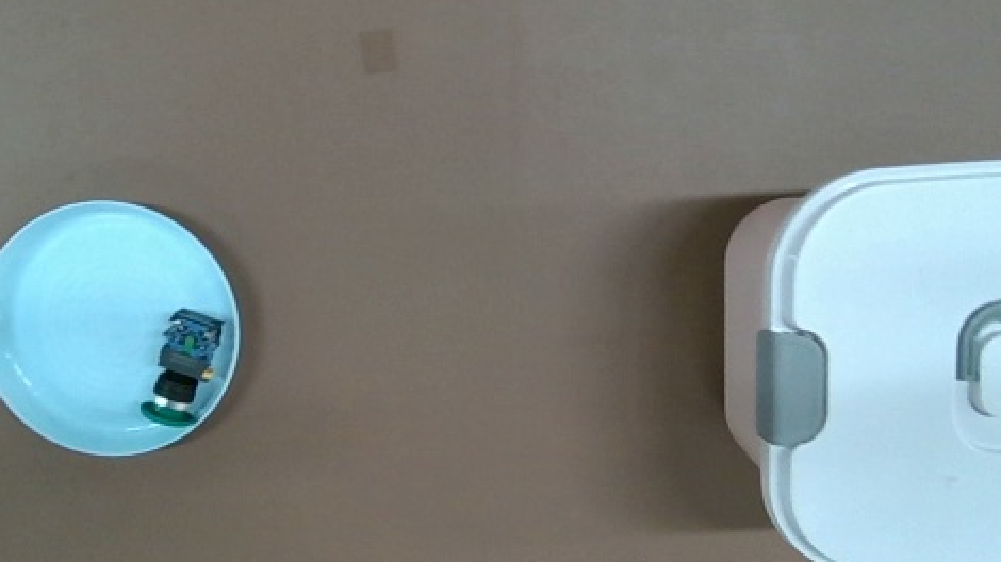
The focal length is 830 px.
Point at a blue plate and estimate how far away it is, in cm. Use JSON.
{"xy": [79, 296], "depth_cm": 59.5}
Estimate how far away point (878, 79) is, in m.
0.581
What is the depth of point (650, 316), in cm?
60.3
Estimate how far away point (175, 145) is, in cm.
58.3
